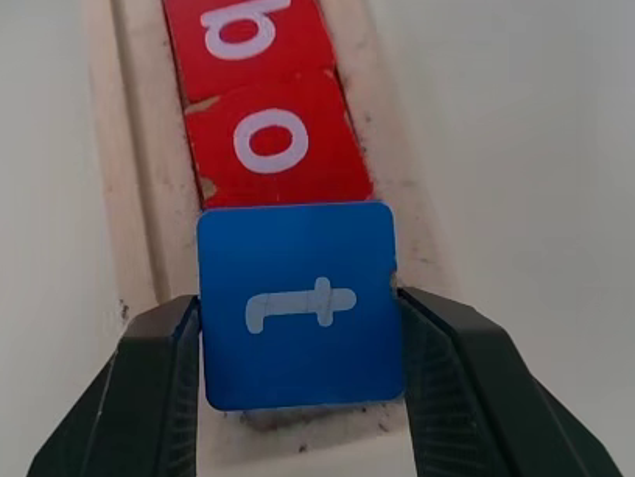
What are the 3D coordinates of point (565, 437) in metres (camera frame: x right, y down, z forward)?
(0.025, 0.020, 0.064)

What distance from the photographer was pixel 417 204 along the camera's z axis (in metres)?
0.121

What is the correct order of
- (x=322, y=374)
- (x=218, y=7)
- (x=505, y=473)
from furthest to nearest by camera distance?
(x=218, y=7) > (x=322, y=374) > (x=505, y=473)

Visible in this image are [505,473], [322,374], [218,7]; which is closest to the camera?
[505,473]

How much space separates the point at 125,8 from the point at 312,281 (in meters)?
0.082

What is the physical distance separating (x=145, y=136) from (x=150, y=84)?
0.012 metres

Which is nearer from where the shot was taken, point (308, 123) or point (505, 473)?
point (505, 473)

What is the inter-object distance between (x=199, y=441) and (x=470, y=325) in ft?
0.175

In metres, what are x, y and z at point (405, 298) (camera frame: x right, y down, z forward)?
(0.013, 0.009, 0.095)

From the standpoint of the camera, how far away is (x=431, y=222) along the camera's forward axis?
120 millimetres

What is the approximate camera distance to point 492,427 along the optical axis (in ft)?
0.209

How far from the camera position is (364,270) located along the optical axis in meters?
0.097

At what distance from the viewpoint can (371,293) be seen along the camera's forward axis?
0.096 m

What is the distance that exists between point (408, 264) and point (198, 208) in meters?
0.042

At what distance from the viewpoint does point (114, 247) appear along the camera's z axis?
0.384 ft

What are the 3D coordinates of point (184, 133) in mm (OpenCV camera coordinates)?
(-27, -21, 124)

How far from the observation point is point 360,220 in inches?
3.88

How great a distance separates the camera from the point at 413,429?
92 millimetres

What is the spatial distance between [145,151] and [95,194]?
15 millimetres

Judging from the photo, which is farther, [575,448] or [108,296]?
[108,296]

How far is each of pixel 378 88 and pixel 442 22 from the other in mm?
22

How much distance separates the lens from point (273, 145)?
0.391ft
